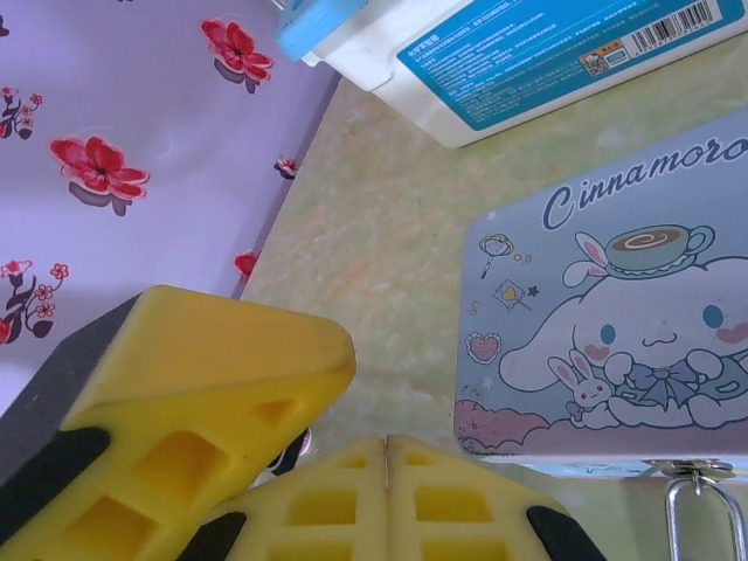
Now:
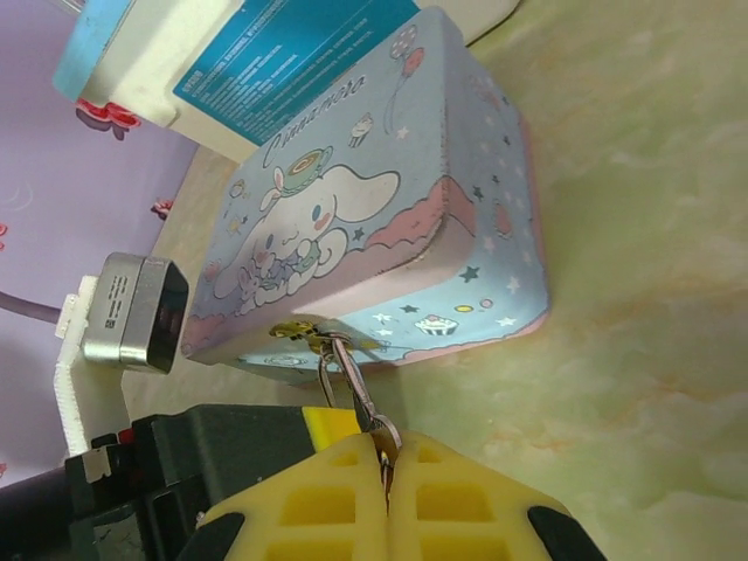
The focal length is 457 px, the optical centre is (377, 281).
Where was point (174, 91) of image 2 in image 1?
[398, 54]
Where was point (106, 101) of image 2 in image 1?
[321, 58]
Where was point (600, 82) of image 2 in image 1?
out of view
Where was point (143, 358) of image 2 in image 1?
moved
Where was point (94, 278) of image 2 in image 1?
moved
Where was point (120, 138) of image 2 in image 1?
[252, 91]
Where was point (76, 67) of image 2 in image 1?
[317, 23]
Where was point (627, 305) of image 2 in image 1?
out of view
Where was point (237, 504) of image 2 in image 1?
on the gripper
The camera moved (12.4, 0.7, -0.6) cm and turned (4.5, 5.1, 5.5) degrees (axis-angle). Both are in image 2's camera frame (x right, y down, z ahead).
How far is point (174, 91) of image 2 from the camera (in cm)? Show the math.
In image 1: (398, 54)
Lens distortion: small
With the camera's turn undone = (398, 54) rotated by (-4.5, -5.1, -5.5) degrees = (338, 98)
Parallax in x = 338 - 174 = 164 px
Pixels from centre = 338 - 377 = -39 px
Depth = (focal length * move right - pixels from centre * move ahead) / parallax = (457 * 12.4 - (-39) * (-0.6)) / 164 = (5666.8 - 23.4) / 164 = 5643.4 / 164 = 34.4 cm
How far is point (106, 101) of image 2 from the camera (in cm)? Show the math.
In image 1: (321, 58)
Lens distortion: small
With the camera's turn undone = (321, 58) rotated by (-4.5, -5.1, -5.5) degrees = (263, 106)
Parallax in x = 263 - 106 = 157 px
Pixels from centre = 263 - 377 = -114 px
Depth = (focal length * move right - pixels from centre * move ahead) / parallax = (457 * 12.4 - (-114) * (-0.6)) / 157 = (5666.8 - 68.4) / 157 = 5598.4 / 157 = 35.7 cm
